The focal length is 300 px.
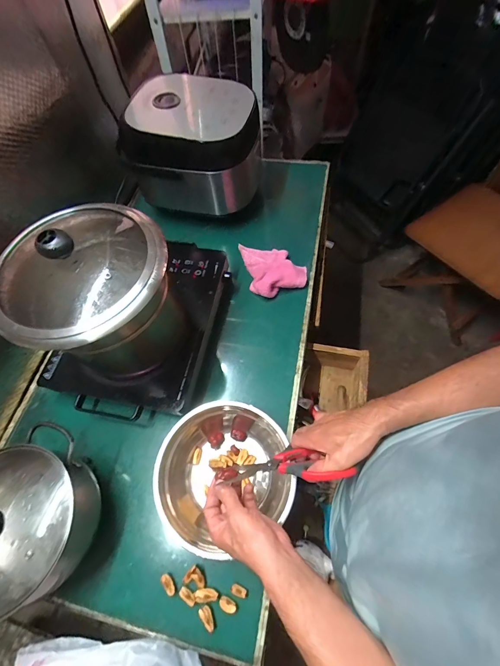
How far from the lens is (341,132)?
188.6cm

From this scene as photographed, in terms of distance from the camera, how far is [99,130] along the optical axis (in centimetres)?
80.2

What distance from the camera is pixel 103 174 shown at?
885mm

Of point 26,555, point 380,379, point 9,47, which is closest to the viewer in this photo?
point 26,555

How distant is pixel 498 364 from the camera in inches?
14.14

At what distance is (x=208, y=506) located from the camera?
0.436 meters

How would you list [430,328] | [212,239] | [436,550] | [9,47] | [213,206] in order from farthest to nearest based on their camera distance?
[430,328] → [212,239] → [213,206] → [9,47] → [436,550]

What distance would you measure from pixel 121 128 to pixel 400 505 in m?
0.889

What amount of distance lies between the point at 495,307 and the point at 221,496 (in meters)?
1.694

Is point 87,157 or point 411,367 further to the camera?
point 411,367

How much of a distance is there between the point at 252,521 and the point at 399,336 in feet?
5.095

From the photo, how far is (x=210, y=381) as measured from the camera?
0.676m

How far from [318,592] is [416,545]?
148 mm

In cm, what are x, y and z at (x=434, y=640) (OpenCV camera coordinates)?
(13.5, 22.6, 22.0)

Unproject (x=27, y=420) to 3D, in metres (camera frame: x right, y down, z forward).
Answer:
(-0.484, 0.191, 0.653)

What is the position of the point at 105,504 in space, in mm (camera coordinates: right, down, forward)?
(-275, 328, 573)

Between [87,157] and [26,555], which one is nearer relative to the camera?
[26,555]

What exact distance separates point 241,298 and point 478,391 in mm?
539

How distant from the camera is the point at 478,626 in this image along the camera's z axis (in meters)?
0.186

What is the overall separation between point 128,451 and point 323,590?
0.439 metres

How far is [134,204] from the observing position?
0.899 meters

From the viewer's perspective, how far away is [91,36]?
0.730 meters

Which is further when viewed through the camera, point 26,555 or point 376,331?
point 376,331
